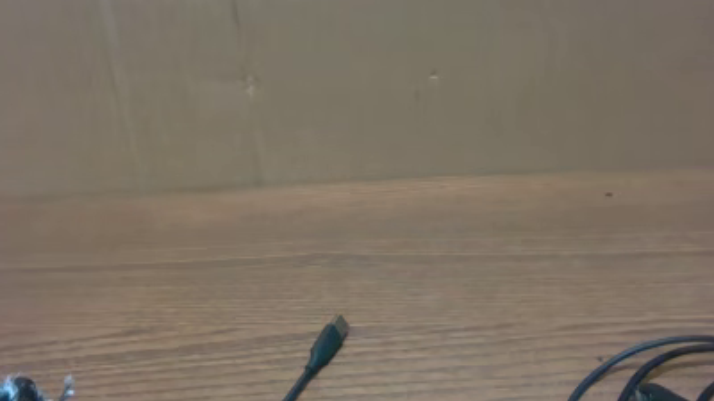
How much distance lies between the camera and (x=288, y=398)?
1.151 ft

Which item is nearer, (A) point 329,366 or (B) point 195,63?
(A) point 329,366

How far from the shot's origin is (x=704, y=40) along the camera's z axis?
544 millimetres

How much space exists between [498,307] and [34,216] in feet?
1.690

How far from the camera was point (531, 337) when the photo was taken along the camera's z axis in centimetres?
38.5

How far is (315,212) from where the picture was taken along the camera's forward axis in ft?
1.897

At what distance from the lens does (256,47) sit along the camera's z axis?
584 mm

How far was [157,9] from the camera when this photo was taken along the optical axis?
0.578m

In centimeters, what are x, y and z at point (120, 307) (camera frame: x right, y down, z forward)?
(-19.0, 8.6, 45.9)

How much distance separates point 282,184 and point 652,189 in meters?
0.377

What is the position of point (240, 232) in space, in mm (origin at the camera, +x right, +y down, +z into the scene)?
(-113, 31, 556)

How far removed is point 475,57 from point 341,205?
0.647 feet

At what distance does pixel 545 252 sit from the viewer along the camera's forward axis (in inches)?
18.75

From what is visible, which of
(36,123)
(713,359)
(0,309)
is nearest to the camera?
(713,359)

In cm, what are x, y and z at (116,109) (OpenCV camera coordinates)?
(-26.3, -10.0, 62.6)

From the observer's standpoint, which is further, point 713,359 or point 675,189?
point 675,189

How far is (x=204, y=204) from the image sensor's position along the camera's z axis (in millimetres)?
625

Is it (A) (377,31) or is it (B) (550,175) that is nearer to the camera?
(A) (377,31)

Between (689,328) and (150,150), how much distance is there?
1.766 ft

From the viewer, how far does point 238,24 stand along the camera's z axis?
57.7cm

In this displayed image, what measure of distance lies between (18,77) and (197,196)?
234 mm

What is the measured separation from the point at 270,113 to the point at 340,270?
0.214 metres

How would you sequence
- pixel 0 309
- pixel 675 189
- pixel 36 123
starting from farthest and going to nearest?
pixel 36 123 > pixel 675 189 > pixel 0 309
